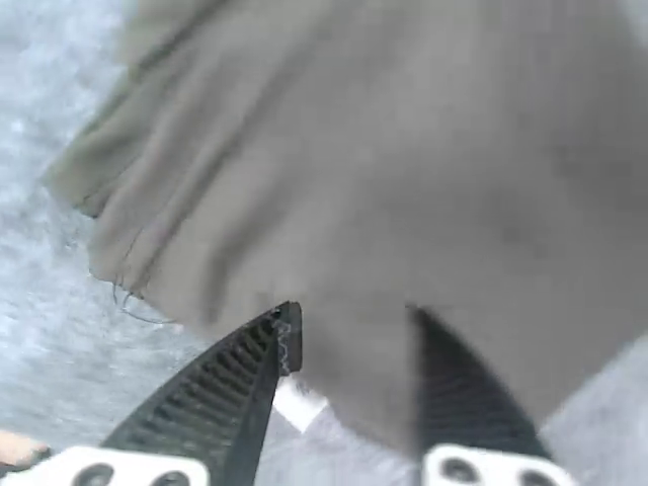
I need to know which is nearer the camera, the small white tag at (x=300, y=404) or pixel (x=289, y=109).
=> pixel (x=289, y=109)
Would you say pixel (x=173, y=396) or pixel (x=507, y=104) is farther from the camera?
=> pixel (x=507, y=104)
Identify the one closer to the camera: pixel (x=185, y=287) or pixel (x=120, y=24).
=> pixel (x=120, y=24)
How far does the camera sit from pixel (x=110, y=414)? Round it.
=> 22 cm
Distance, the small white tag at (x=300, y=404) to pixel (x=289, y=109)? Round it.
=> 13 cm
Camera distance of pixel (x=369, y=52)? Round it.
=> 16 cm
